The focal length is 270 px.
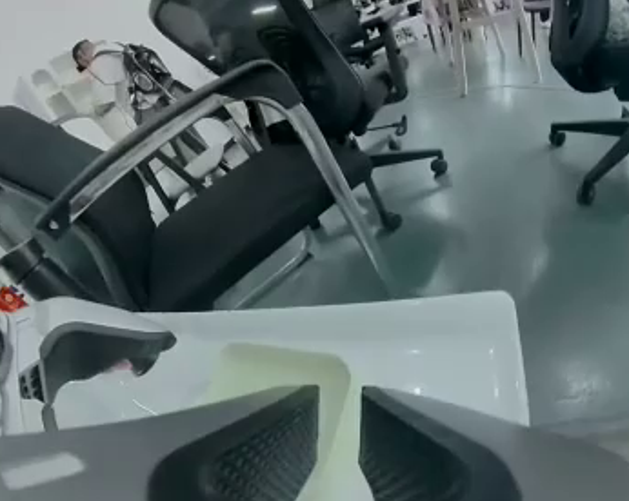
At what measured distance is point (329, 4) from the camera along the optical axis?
2.25m

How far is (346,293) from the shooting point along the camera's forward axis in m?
0.85

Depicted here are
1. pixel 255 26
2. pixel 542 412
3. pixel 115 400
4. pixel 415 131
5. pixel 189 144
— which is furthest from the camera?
pixel 189 144

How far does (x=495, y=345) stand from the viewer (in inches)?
4.98

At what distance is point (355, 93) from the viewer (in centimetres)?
67.1

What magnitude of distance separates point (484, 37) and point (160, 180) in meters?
3.57

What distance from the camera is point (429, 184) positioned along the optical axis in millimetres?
1006

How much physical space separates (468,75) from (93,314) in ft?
7.93

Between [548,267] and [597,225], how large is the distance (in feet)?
0.71

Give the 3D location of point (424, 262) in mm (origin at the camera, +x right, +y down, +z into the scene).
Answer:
(327, 35, 775)

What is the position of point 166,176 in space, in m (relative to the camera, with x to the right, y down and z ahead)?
(-0.637, -0.312, 1.095)

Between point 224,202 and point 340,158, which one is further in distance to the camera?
point 224,202

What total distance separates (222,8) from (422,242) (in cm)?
86.3

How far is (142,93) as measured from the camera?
1.81 meters

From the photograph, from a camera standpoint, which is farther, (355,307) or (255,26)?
(255,26)

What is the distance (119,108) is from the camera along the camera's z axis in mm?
1841

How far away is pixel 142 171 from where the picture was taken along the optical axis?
1004 millimetres

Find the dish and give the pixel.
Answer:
(271, 371)
